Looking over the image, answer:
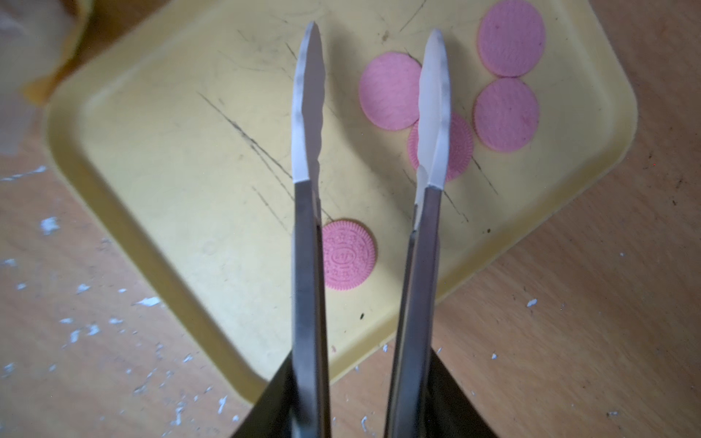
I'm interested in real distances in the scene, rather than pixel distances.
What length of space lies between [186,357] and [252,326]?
0.159 feet

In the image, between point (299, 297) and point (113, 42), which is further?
point (113, 42)

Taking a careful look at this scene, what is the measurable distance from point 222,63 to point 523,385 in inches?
11.22

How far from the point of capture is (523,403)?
17.9 centimetres

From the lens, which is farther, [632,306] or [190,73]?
[632,306]

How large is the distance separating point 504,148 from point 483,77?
0.146 feet

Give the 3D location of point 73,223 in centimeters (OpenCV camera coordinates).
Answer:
(-17.2, 0.4, 15.0)

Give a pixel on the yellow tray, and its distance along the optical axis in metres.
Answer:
(152, 152), 0.147 metres

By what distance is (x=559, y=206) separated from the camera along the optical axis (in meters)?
0.163

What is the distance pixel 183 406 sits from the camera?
0.163 meters

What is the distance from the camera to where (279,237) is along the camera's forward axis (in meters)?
0.156

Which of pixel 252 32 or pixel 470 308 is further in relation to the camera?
pixel 470 308

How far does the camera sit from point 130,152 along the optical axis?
14.6cm

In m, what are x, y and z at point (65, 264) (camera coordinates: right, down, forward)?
(-0.179, 0.028, 0.151)

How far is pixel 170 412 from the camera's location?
16.3cm

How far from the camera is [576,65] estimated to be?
16.1 centimetres

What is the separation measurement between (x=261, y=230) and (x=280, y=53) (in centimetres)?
10.1

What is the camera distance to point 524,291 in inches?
6.78
